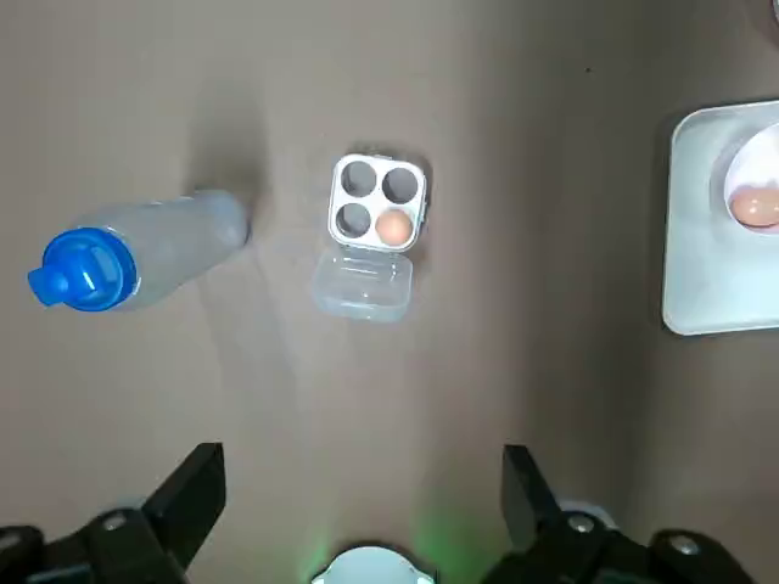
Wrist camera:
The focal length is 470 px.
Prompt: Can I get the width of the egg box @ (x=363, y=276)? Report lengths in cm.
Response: 10.1cm, roughly.

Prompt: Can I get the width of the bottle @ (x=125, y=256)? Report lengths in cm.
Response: 8.7cm, roughly.

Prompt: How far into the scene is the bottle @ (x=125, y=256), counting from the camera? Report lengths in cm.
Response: I'd say 35.6cm.

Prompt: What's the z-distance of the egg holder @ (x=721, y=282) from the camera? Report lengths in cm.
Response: 57.8cm or so.

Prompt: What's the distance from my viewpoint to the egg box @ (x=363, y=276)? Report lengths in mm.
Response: Around 528mm.

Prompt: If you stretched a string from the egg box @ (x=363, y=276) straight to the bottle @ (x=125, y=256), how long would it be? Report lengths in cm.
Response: Close to 24.2cm.

